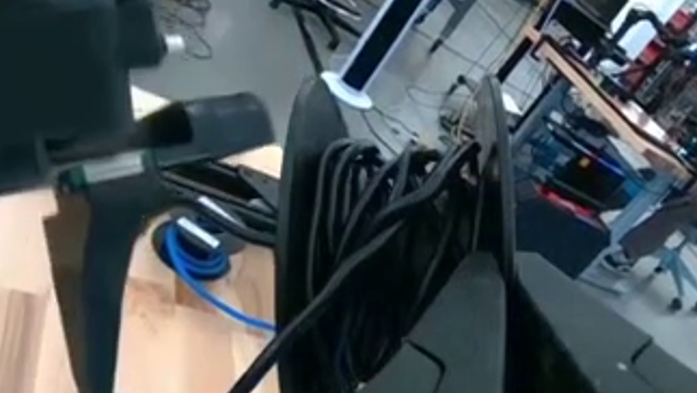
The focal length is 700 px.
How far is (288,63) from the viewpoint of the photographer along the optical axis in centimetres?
328.1

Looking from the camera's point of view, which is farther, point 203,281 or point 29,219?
point 203,281

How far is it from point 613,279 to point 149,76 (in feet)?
7.899

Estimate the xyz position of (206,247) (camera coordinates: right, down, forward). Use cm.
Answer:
(-11.0, 3.9, 56.9)

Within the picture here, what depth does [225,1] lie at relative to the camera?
3.453 metres

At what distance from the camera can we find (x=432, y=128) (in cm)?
364.8

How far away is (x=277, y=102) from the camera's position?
9.492 ft

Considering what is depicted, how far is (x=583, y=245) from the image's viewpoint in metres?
2.829

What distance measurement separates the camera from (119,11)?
0.650ft

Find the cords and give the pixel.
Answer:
[372,217]

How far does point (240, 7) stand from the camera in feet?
11.459

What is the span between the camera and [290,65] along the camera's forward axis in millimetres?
3275

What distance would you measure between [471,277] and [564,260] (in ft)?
9.613

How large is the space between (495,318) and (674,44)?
11.934 ft

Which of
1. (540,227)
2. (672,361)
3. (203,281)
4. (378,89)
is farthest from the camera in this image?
(378,89)

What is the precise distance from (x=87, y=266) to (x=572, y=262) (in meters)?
2.845

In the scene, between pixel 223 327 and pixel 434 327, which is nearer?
pixel 434 327

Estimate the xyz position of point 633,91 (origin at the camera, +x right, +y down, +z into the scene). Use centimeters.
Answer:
(142.0, -52.1, 330.6)
